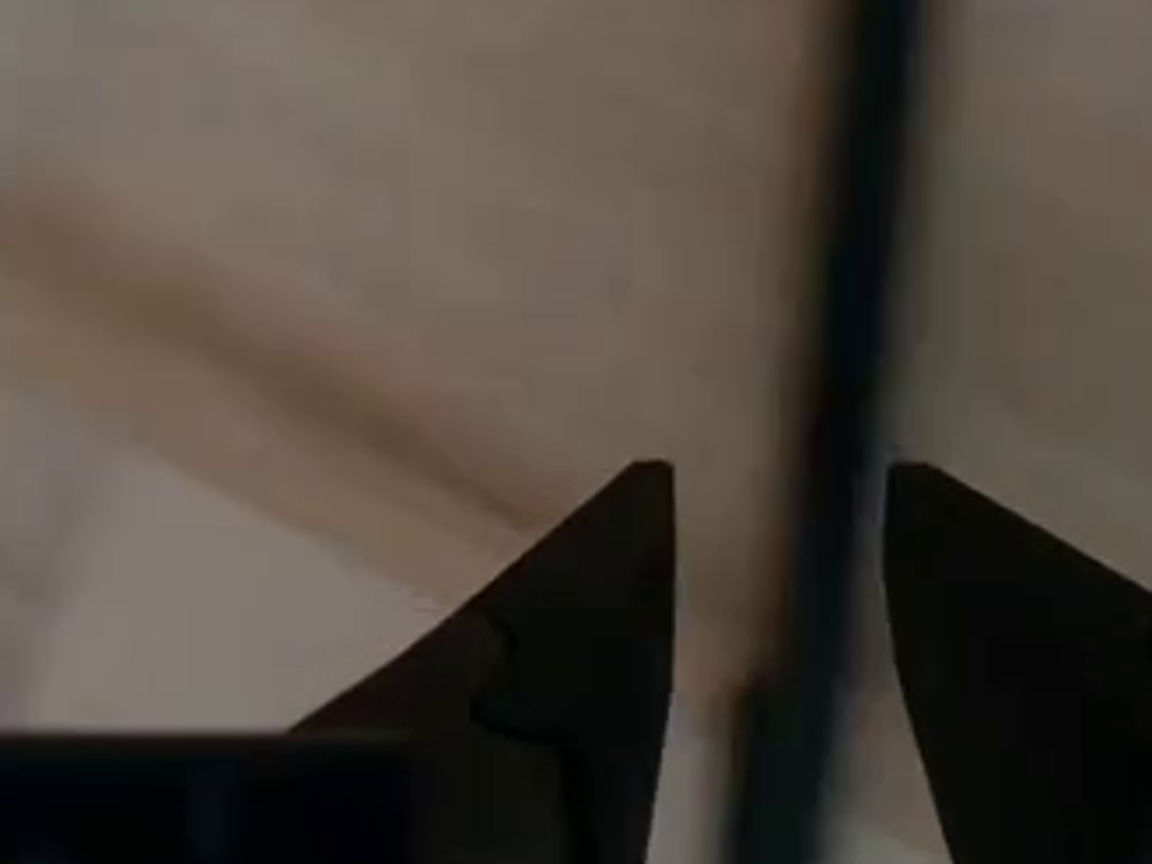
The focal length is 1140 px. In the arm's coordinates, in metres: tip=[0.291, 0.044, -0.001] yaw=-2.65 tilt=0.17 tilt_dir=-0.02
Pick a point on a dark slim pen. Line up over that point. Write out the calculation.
Dark slim pen: at (863, 211)
Where the gripper would land: (811, 471)
Gap right in the image ≈ 0.004 m
Gap up in the image ≈ 0.029 m
Image right, in the arm's axes = (cos(yaw), sin(yaw)) = (cos(-2.65), sin(-2.65)) = (-0.882, -0.472)
Image up, in the arm's axes = (-sin(yaw), cos(yaw)) = (0.472, -0.882)
Move = gap right × image right + gap up × image up = 0.004 × (-0.882, -0.472) + 0.029 × (0.472, -0.882) = (0.010, -0.027) m
Target = tip + move = (0.291, 0.044) + (0.010, -0.027) = (0.301, 0.017) m
Distance to move = √(0.010² + (-0.027)²) = 0.029 m
Lined up before moving (within 0.02 m)? 0.029 ≥ 0.02, so no
